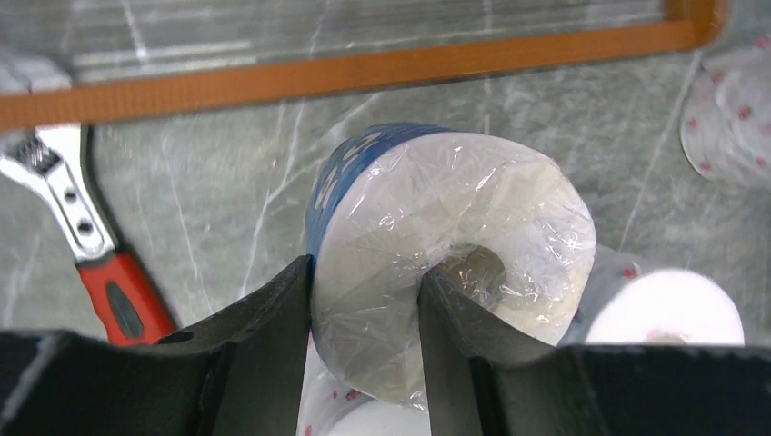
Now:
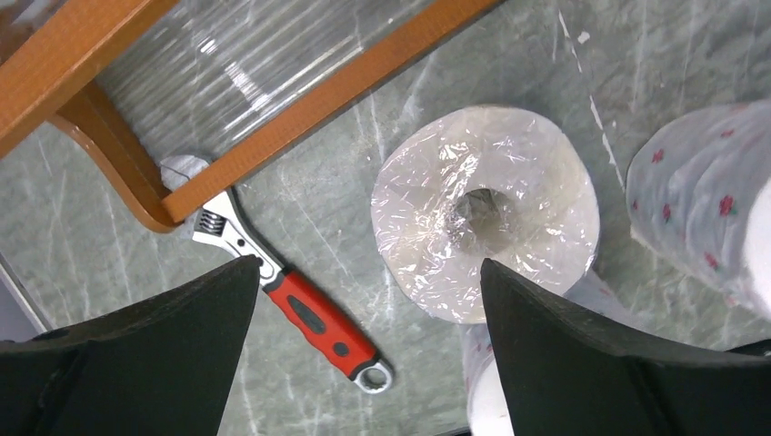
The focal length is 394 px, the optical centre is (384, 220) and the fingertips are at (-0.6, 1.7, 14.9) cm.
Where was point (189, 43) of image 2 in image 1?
out of view
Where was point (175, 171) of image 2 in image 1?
[11, 71]
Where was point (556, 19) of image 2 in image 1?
[483, 118]
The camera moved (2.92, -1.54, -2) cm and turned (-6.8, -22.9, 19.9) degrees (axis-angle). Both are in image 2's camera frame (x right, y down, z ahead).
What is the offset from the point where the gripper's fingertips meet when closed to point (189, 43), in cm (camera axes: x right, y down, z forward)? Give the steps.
Match in image 1: out of view, so can't triangulate
Depth ≈ 28.8 cm
Right of the camera ≈ -14.4 cm
Down from the camera ≈ -13.1 cm
Offset = (right, down, depth) − fingertips = (-14.4, -13.1, 28.8) − (-0.6, 1.7, 14.9) = (-13.8, -14.8, 13.9) cm
Would the fingertips close on that exact spot? no
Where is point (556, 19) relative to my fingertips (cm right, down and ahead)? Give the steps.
Match in image 1: (483, 118)
Lens distortion: small
Corrected for the turn = (483, 118) rotated by (6.8, 22.9, -19.9) degrees = (622, -25)
Disparity in x = 622 − 556 = 66 px
Pixels from centre = 622 − 384 = 238 px
Depth = (focal length × move right − pixels from centre × move ahead) / disparity = (394 × 2.92 − 238 × (-2)) / 66 = (1150.48 − (-476)) / 66 = 1626.48 / 66 = 24.6 cm
Right of the camera ≈ 11.0 cm
Down from the camera ≈ -12.7 cm
Offset = (right, down, depth) − fingertips = (11.0, -12.7, 24.6) − (-0.6, 1.7, 14.9) = (11.6, -14.4, 9.7) cm
Would the fingertips close on that exact spot? no
